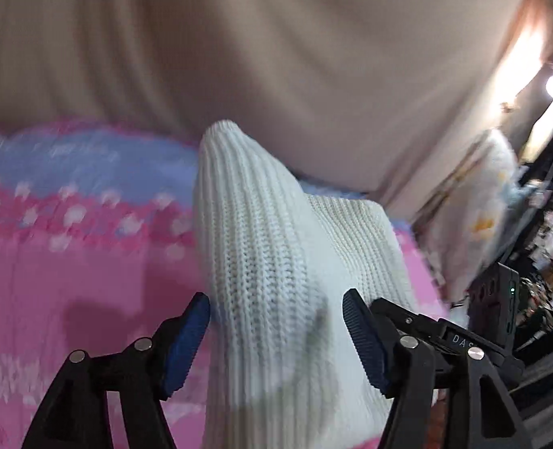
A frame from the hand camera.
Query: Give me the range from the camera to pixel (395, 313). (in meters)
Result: It's about 0.171 meters away.
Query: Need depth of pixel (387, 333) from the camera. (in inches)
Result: It's roughly 3.0 inches from the lens.
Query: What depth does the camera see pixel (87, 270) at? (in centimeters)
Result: It's about 26.0 centimeters away.
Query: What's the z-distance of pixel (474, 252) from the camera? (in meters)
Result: Depth: 0.715 meters.
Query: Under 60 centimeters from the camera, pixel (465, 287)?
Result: No
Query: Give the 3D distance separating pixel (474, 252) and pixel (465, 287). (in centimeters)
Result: ~13.8 centimeters
